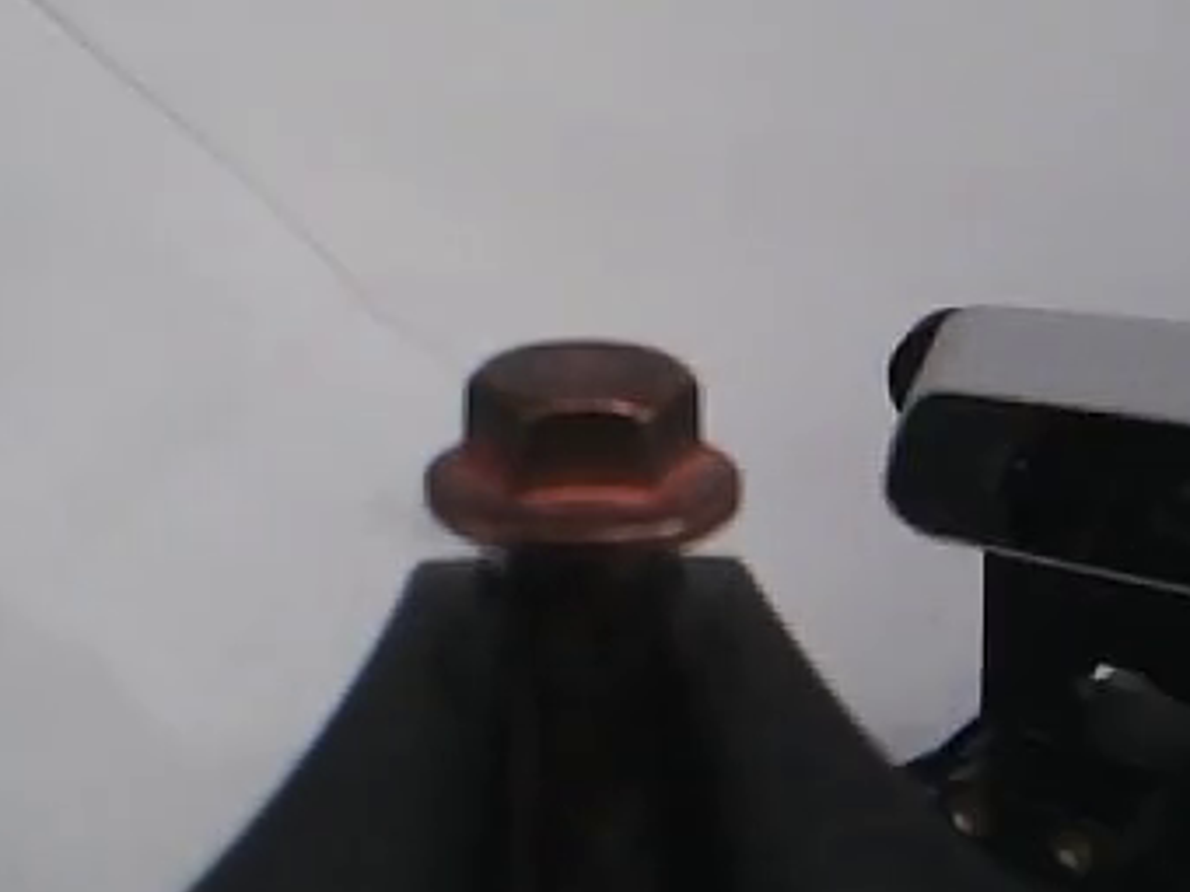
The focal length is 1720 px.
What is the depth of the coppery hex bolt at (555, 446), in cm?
10.4
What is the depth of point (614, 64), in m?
0.632
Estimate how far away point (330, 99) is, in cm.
66.4
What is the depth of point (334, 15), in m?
0.652
